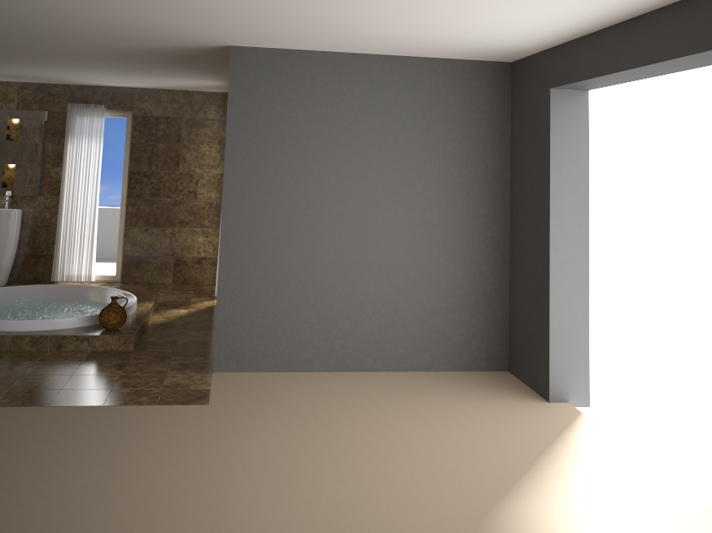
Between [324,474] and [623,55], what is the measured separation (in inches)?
112

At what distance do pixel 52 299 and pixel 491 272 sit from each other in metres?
4.60

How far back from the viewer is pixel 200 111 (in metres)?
8.99

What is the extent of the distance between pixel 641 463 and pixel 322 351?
236 centimetres

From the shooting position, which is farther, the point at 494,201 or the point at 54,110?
the point at 54,110

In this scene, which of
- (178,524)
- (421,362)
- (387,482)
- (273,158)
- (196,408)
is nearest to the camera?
(178,524)

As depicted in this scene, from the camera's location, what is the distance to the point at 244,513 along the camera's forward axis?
3550 millimetres

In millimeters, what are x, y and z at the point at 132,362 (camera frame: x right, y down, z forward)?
(-1740, 722, 5787)

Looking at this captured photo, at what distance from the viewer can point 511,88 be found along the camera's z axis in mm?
5715

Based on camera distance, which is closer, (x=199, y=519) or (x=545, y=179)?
(x=199, y=519)

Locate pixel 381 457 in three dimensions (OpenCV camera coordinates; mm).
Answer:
(135, 1008, 4251)

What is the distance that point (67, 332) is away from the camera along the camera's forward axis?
6098 mm

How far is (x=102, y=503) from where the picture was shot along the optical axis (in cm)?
358

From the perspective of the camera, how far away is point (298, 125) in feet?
18.0

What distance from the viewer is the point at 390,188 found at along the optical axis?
5.67m

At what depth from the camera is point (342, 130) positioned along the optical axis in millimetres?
5538

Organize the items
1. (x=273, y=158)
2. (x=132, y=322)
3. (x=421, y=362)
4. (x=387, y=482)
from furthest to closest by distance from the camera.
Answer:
(x=132, y=322) → (x=421, y=362) → (x=273, y=158) → (x=387, y=482)

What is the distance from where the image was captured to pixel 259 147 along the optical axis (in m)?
5.45

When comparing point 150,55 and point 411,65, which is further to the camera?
point 150,55

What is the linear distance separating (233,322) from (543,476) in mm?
2523

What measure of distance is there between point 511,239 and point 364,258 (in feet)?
3.96

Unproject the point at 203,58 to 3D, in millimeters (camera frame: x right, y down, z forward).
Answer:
(-1371, -1828, 6068)

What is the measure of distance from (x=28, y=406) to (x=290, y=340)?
186cm
